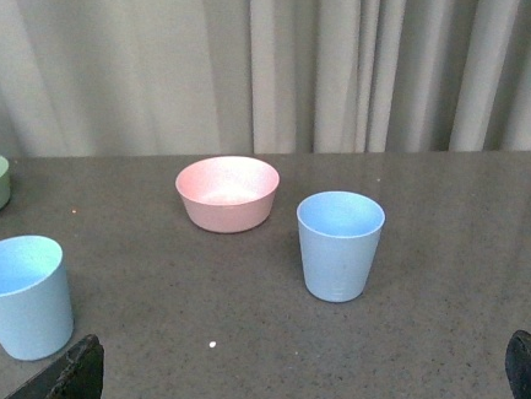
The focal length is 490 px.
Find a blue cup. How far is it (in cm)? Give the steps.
Pixel: (340, 224)
Edges: (340, 192), (340, 301)
Size in pixels = 301 - 192 = 109 px
Real size: about 10.5 cm
Depth = focal length * real size / size in pixels = 490 * 10.5 / 109 = 47.2 cm
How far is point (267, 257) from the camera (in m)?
0.520
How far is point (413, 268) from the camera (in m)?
0.502
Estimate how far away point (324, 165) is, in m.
0.709
